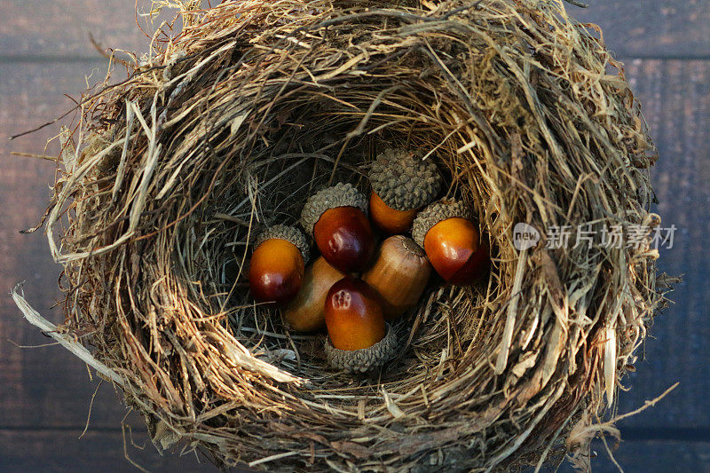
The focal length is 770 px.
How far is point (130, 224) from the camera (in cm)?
18.5
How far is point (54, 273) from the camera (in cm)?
24.8
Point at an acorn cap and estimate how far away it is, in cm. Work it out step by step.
Pixel: (363, 354)
Opposite edges: (328, 362), (397, 347)
Apparent size = sqrt((397 - 328)^2 + (362 - 347)^2) = 71 px
Physical size: about 1.9 cm
Distance from the camera = focal length * physical size / apparent size = 770 * 1.9 / 71 = 20.6 cm
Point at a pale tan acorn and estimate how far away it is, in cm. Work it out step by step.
Pixel: (398, 274)
Opposite edges: (392, 319), (404, 236)
Apparent size = sqrt((404 - 392)^2 + (319 - 236)^2) = 84 px
Physical size: about 2.3 cm
Distance from the camera = focal length * physical size / apparent size = 770 * 2.3 / 84 = 21.1 cm
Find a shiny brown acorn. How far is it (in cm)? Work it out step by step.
Pixel: (340, 226)
Opposite edges: (324, 189), (358, 271)
Apparent size = sqrt((358 - 324)^2 + (271 - 189)^2) = 89 px
Physical size: about 2.4 cm
Distance from the camera = focal length * physical size / apparent size = 770 * 2.4 / 89 = 20.8 cm
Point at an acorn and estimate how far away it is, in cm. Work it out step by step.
Pixel: (357, 327)
Opposite edges: (345, 277), (366, 370)
Apparent size = sqrt((366 - 345)^2 + (370 - 277)^2) = 95 px
Physical size: about 2.5 cm
Distance from the camera = focal length * physical size / apparent size = 770 * 2.5 / 95 = 20.3 cm
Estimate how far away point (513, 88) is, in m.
0.182
